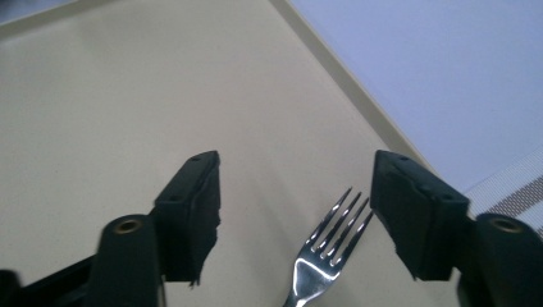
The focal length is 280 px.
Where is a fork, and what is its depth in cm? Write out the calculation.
Position in the image: (319, 265)
Opposite edges: (307, 241), (345, 262)
Apparent size = √((345 - 307)² + (262 - 241)²) = 43 px
Actual size ≈ 2.4 cm
Depth = focal length · actual size / apparent size = 280 · 2.4 / 43 = 15.6 cm
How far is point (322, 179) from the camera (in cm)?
18.2
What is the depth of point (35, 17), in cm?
24.1
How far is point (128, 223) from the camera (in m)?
0.067
